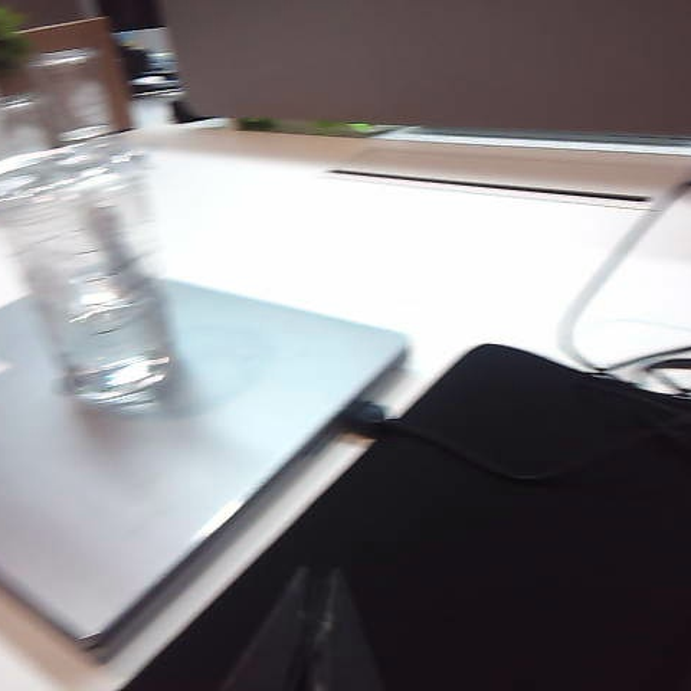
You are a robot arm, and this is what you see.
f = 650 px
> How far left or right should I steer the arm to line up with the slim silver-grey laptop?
left 13.4 cm
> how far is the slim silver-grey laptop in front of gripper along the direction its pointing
15.4 cm
